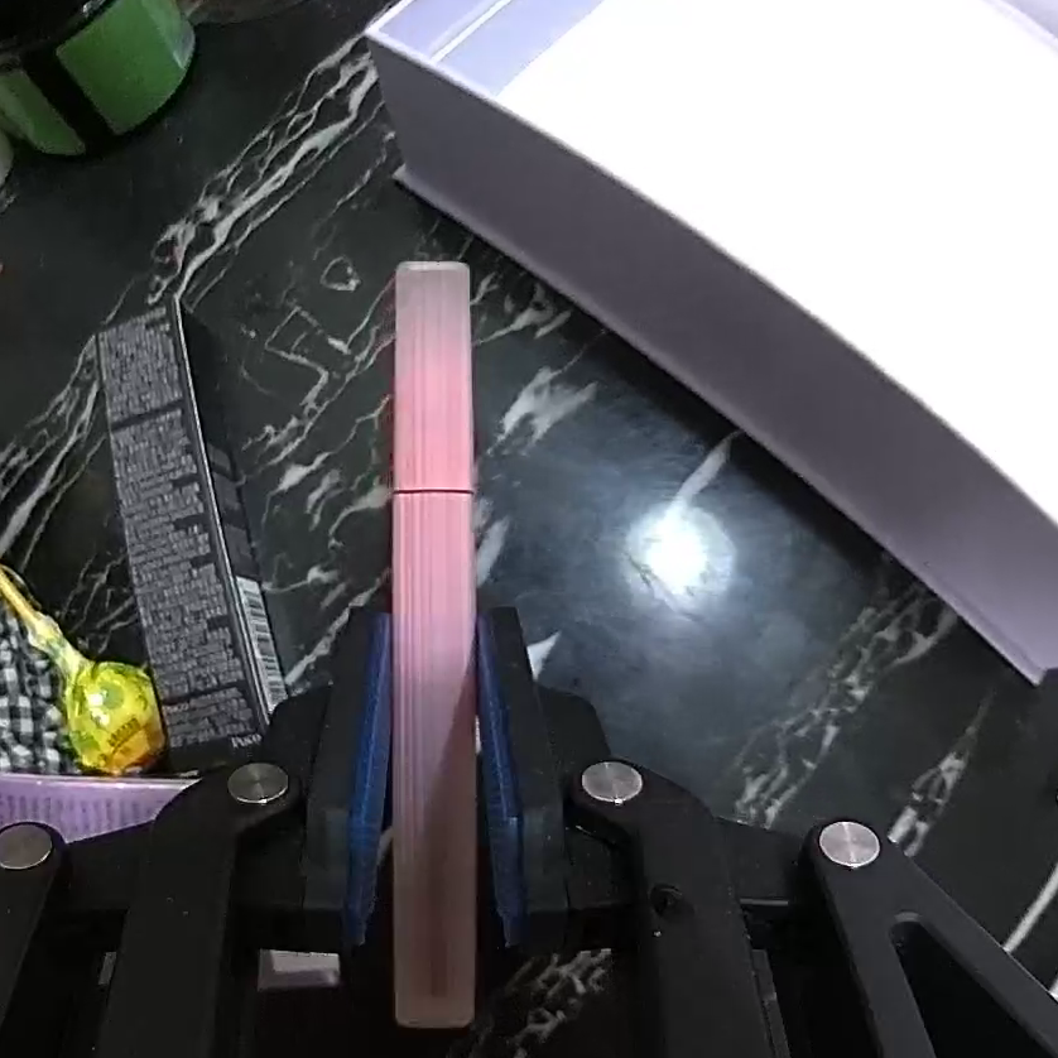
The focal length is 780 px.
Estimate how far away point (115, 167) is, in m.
0.234
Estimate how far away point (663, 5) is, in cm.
21.8
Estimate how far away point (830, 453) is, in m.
0.153
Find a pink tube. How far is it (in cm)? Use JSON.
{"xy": [432, 296], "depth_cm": 12.9}
